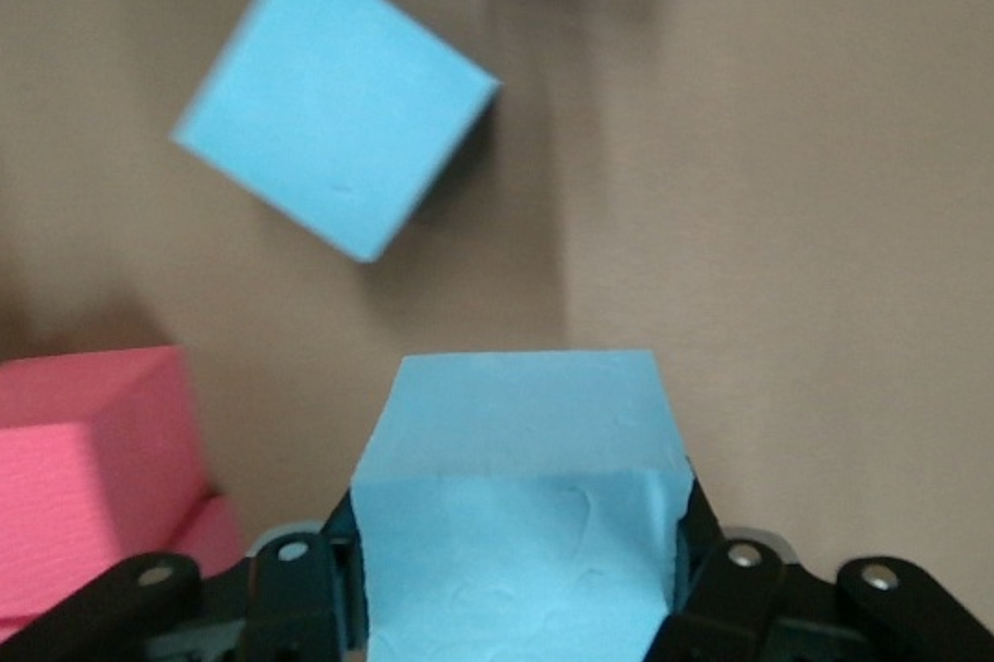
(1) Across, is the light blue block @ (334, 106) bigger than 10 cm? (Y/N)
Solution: N
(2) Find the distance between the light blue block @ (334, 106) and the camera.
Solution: 18.6 cm
